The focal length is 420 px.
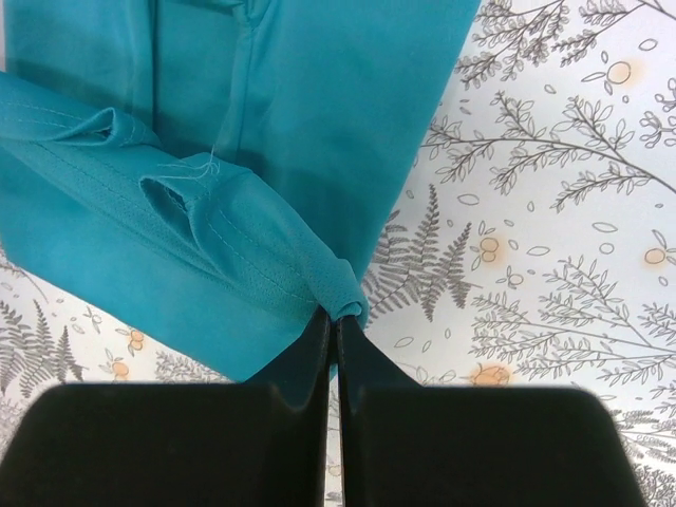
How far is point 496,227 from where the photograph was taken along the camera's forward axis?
0.212 meters

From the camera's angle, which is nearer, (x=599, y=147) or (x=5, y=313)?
(x=599, y=147)

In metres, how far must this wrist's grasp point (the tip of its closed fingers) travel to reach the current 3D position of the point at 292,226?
0.034

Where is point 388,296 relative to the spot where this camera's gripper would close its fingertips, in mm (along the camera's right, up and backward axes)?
(30, -3, -89)

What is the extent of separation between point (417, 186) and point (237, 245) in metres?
0.101

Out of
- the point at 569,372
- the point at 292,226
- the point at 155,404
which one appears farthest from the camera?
the point at 569,372

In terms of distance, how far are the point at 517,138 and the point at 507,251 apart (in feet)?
0.187

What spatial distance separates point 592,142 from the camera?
19.0cm

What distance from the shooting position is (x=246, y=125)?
0.693 ft

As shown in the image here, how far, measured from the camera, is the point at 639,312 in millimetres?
213

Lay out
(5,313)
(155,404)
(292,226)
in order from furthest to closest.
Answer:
(5,313)
(292,226)
(155,404)

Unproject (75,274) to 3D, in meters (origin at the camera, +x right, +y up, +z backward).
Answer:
(-0.158, -0.010, -0.247)

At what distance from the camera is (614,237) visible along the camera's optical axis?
0.664 ft

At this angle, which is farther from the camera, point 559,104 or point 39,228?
point 39,228

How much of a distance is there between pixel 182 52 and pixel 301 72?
0.065 metres

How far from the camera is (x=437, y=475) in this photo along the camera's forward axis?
0.097 ft

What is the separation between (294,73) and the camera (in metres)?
0.196

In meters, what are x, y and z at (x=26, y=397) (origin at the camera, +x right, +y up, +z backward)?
(-0.254, -0.114, -0.335)

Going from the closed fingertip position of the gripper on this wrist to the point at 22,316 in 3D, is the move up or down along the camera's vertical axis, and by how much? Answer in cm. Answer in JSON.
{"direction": "down", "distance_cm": 2.4}

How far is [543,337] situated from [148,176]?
8.38 inches

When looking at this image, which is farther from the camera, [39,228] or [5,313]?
[5,313]

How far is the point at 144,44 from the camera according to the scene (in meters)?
0.209

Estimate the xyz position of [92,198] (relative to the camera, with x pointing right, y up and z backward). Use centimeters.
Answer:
(-10.7, 2.6, -17.9)

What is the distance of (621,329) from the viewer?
21.8 centimetres

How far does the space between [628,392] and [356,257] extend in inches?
6.73

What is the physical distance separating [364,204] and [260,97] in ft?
0.244

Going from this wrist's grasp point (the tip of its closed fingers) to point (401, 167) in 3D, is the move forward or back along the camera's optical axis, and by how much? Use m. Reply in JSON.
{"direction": "forward", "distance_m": 0.056}
